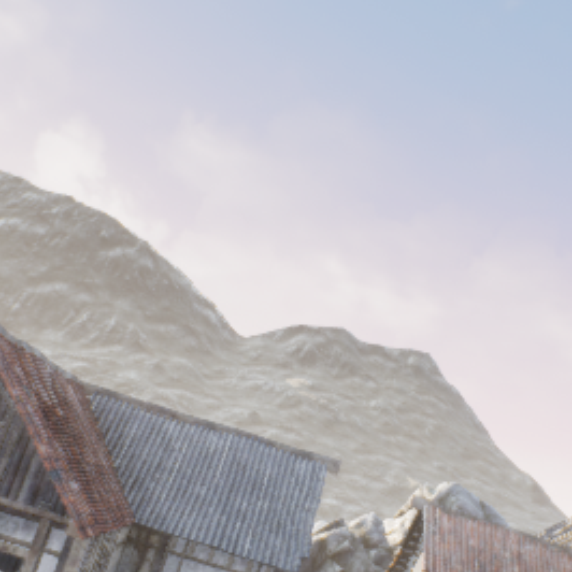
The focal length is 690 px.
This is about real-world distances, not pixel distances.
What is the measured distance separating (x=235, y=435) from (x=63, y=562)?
8.00m

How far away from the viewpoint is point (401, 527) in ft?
88.6

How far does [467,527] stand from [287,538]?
241 inches

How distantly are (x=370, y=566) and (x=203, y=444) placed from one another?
36.8ft

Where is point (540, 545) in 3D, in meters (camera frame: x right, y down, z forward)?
(7.76, 8.02, 19.80)

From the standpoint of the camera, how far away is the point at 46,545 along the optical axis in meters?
12.0

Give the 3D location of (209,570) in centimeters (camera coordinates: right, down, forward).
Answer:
(-197, 750, 1694)

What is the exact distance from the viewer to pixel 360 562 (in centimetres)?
2617

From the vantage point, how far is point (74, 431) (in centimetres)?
1486

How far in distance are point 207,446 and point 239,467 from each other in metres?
1.11

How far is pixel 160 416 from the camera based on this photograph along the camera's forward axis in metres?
19.5

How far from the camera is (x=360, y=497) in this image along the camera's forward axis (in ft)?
249

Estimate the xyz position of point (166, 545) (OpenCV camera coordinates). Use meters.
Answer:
(-3.07, 6.83, 17.04)

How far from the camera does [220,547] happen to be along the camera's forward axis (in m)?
16.3

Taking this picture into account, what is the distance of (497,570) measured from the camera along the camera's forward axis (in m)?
18.7

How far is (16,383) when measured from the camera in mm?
12026

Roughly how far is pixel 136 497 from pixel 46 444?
577 cm
